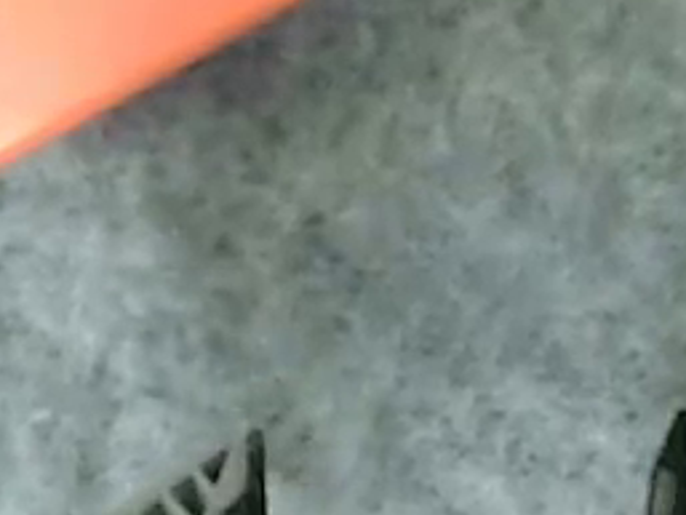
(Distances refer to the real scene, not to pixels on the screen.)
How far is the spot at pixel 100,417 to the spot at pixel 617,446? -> Roughly 5 cm
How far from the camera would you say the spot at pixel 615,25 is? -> Roughly 11 cm
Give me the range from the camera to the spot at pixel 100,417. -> Roughly 12 cm
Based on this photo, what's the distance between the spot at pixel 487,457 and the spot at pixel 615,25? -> Roughly 5 cm
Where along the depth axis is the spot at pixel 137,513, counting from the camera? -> Roughly 11 cm
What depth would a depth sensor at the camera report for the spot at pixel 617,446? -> Roughly 12 cm
